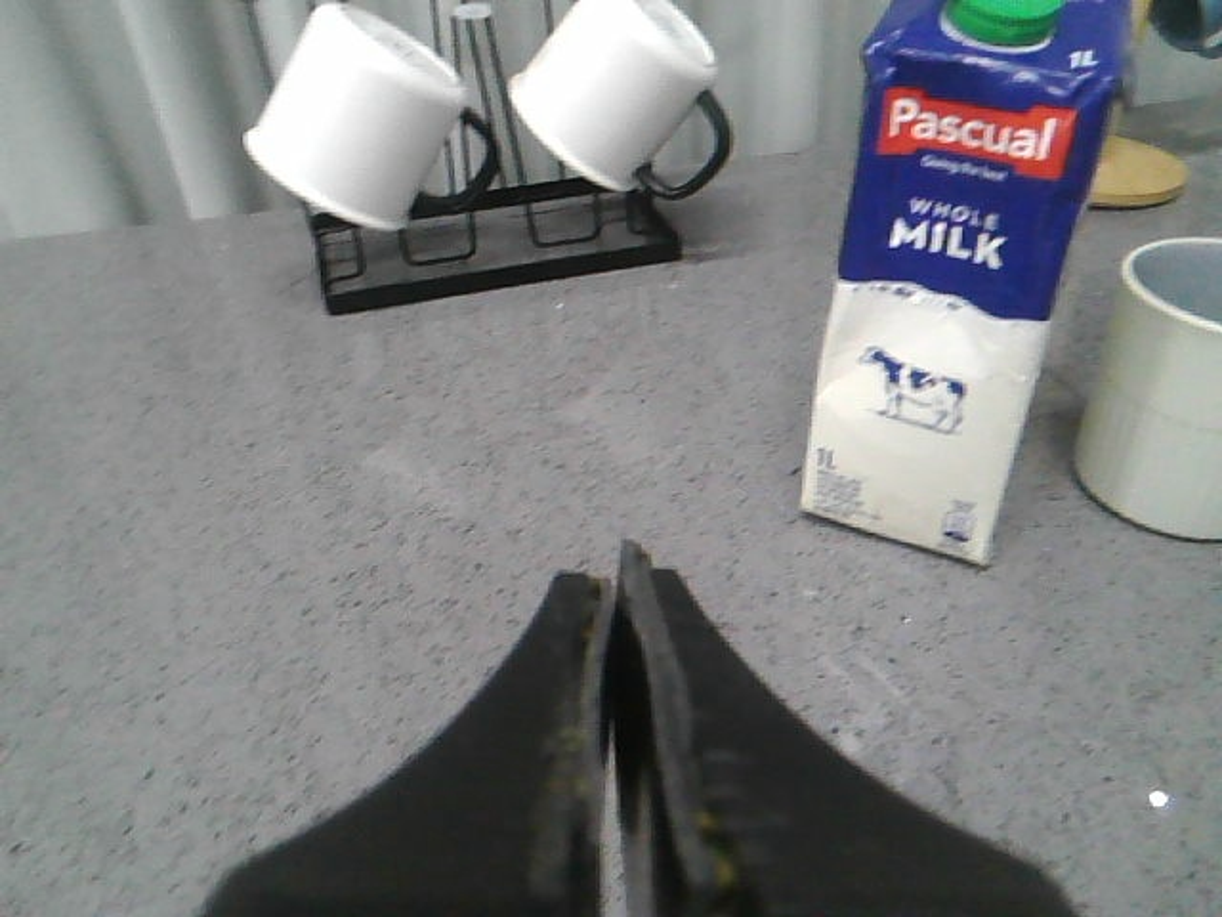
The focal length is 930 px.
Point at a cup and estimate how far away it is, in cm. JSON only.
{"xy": [1156, 392], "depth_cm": 34.4}
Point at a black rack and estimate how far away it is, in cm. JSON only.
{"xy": [489, 239], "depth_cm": 62.8}
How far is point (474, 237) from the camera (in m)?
0.619
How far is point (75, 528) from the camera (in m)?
0.412
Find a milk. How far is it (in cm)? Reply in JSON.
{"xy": [944, 289], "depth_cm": 30.9}
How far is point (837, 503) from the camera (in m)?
0.379
